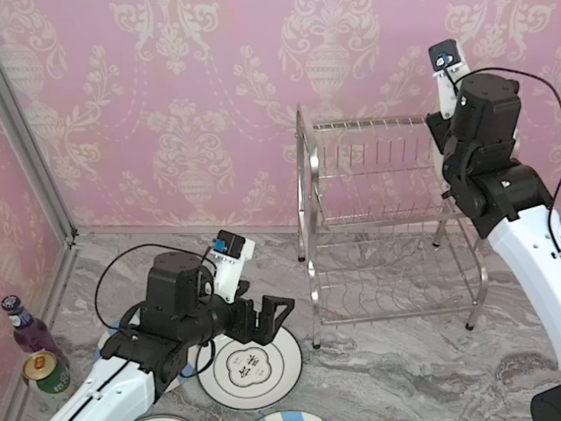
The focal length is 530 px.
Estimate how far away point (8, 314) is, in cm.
85.3
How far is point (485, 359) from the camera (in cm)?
102.0
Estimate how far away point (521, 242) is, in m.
0.568
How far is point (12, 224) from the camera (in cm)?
105.5
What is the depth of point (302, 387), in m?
0.980
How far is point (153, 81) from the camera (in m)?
0.988
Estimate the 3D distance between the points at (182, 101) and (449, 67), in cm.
55.0
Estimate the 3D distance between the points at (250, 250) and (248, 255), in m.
0.008
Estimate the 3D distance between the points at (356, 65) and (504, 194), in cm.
49.9
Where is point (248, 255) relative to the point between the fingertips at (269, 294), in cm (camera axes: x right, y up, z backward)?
-2.5, 5.5, 8.9
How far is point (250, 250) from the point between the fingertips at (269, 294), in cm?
10.9
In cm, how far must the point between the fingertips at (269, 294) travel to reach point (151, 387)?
28.1
